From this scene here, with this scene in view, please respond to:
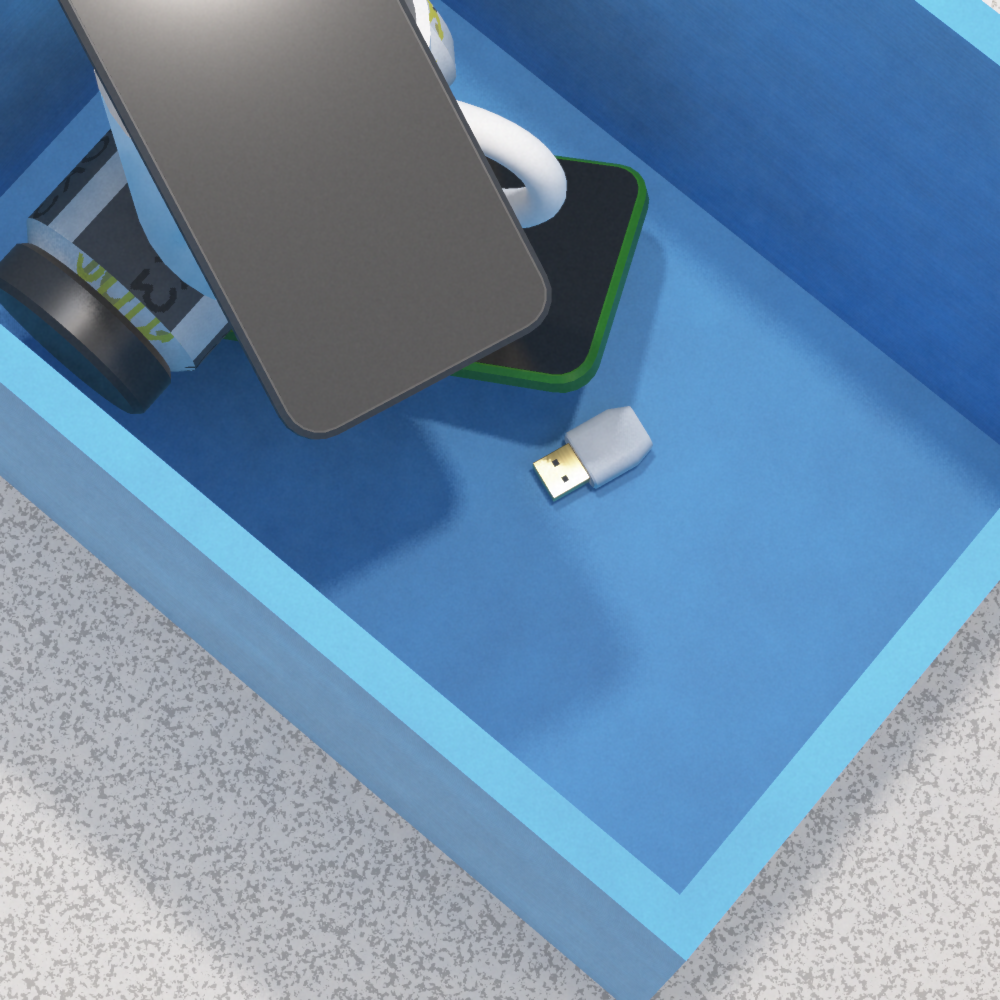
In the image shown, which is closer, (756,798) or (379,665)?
(379,665)

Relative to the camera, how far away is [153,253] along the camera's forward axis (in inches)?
29.81

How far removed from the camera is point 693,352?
32.86 inches

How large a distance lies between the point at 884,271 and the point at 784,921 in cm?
18.1

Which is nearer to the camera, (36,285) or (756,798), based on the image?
(36,285)

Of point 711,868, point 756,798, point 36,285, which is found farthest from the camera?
point 756,798

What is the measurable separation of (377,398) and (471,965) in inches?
7.96

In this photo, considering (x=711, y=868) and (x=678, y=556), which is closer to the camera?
(x=711, y=868)

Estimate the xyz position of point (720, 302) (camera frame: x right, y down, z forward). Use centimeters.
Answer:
(6.4, -5.7, 83.8)

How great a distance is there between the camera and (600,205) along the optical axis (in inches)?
31.47

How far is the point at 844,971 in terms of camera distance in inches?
31.44

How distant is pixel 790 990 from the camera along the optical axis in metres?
0.80

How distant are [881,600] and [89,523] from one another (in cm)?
22.7

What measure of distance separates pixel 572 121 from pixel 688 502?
0.390 ft

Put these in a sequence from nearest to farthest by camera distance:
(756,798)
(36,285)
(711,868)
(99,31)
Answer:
1. (711,868)
2. (99,31)
3. (36,285)
4. (756,798)

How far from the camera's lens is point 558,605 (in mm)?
818

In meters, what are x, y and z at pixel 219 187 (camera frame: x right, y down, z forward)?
(-0.064, -0.071, 0.660)

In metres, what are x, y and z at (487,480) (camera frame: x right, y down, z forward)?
(-0.004, -0.006, 0.826)

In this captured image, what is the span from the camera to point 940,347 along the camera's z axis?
797 millimetres

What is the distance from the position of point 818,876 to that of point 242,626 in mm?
211

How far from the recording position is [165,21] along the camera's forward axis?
657 mm

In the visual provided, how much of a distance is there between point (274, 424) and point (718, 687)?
0.482ft

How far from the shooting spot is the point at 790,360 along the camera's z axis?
834 mm
